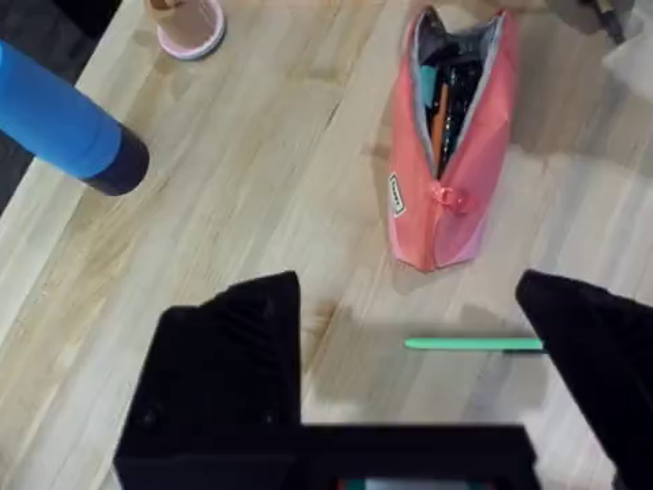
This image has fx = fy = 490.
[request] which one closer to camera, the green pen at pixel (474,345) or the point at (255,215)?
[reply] It's the green pen at pixel (474,345).
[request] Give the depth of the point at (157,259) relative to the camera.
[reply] I'd estimate 0.517 metres.
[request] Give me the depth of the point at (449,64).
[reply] About 0.479 metres from the camera.
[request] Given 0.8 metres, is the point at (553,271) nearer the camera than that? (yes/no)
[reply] yes
